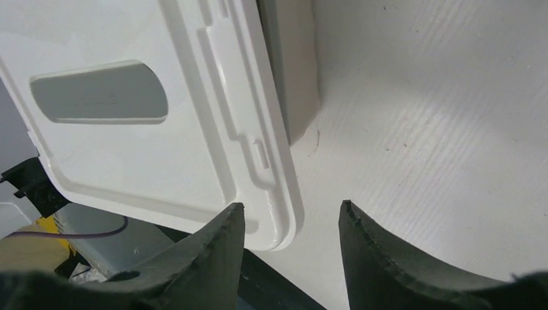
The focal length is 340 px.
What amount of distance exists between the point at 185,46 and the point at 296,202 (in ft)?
0.328

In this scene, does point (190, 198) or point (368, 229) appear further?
point (190, 198)

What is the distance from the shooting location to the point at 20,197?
51.8cm

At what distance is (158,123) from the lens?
21.1 cm

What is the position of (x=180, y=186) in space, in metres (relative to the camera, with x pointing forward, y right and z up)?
(0.229, -0.062, -0.021)

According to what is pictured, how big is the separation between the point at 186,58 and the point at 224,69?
2.2 cm

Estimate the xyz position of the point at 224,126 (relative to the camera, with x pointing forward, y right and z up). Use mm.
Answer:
(174, -25, 15)

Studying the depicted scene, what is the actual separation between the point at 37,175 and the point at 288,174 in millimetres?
515

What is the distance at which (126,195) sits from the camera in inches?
11.25

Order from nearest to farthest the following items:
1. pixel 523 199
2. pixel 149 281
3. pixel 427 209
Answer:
pixel 149 281, pixel 523 199, pixel 427 209

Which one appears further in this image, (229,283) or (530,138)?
(530,138)

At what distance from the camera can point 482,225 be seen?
27.6 centimetres

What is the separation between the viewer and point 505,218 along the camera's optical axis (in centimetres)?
26.2

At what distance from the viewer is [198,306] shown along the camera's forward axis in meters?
0.077

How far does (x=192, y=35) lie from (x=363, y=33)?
16.0cm

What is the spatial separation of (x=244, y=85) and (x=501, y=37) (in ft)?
0.591

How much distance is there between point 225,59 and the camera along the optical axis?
157 millimetres

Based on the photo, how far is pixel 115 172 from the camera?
11.04 inches

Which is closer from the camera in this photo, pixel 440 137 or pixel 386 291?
pixel 386 291

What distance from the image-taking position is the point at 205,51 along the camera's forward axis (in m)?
0.158

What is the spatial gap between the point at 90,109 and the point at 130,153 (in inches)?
1.71

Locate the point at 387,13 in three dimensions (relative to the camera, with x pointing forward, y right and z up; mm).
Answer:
(253, 84, 106)

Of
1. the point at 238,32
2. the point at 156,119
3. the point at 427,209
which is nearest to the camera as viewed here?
the point at 238,32
